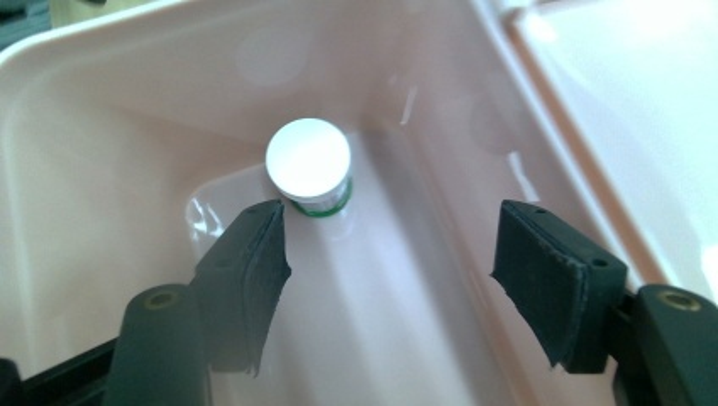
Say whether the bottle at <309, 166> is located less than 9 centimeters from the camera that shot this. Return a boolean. false
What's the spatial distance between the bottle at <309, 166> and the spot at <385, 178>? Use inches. 2.9 inches
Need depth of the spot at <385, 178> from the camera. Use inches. 9.3 inches
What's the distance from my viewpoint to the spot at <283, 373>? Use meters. 0.209 meters
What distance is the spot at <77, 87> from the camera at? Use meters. 0.129 meters
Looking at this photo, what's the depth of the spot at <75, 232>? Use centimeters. 13.3 centimeters
